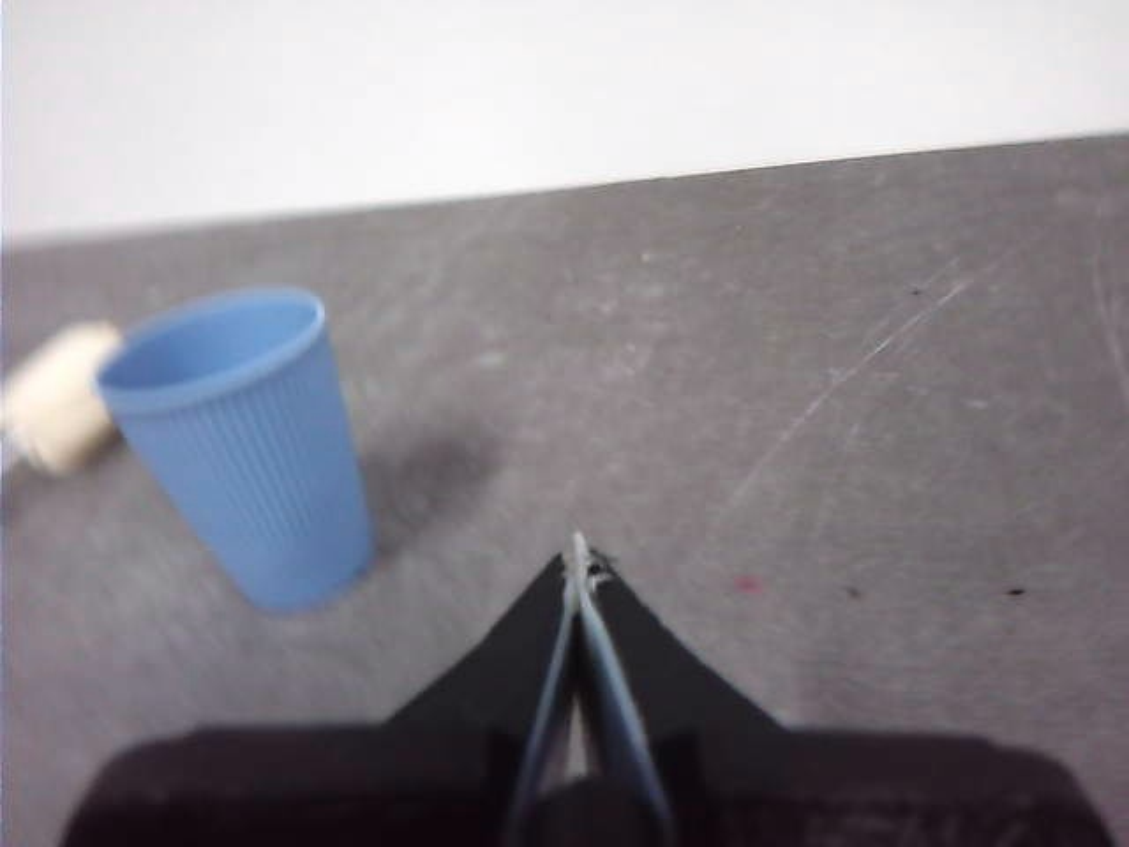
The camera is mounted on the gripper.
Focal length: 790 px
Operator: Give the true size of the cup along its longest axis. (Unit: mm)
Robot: 130
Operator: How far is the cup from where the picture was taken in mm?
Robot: 272
